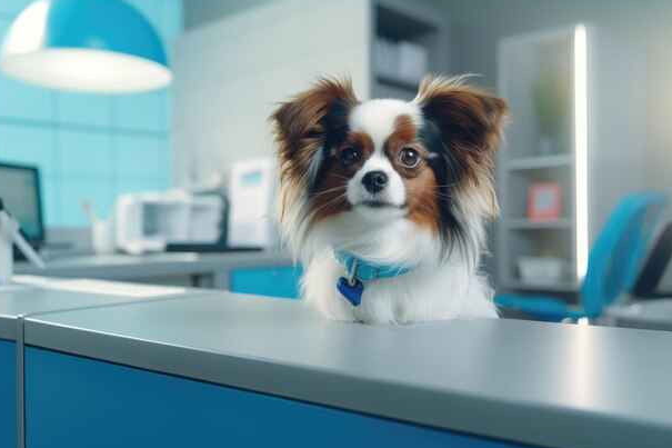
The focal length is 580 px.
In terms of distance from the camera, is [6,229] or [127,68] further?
[127,68]

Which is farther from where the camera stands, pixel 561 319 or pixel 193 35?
pixel 193 35

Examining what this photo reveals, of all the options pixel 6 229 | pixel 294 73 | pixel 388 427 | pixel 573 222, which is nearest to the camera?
pixel 388 427

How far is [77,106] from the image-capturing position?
15.6ft

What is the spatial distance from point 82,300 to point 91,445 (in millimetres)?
358

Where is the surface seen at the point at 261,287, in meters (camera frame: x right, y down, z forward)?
(-0.34, 0.29, 2.67)

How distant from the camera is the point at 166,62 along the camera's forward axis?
2581mm

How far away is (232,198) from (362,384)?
303 centimetres

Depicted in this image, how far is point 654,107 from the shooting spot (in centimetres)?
331

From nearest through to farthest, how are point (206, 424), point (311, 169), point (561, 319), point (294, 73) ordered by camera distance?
point (206, 424) < point (311, 169) < point (561, 319) < point (294, 73)

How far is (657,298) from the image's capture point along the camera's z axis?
284 cm

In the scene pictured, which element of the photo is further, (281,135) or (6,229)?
(6,229)

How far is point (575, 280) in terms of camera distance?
331 centimetres

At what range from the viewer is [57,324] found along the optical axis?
31.2 inches

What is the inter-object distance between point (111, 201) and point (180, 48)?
4.65 ft

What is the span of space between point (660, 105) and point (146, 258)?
2.88 meters

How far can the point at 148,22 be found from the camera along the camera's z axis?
8.40 feet

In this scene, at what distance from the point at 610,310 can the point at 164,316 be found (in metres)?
1.97

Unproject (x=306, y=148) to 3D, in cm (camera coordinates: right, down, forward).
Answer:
(-4, -11, 85)

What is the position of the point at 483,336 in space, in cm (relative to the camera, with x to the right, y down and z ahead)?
(18, 14, 71)

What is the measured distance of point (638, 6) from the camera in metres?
3.39

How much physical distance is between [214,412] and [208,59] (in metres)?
4.24

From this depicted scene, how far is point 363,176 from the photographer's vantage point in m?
0.79
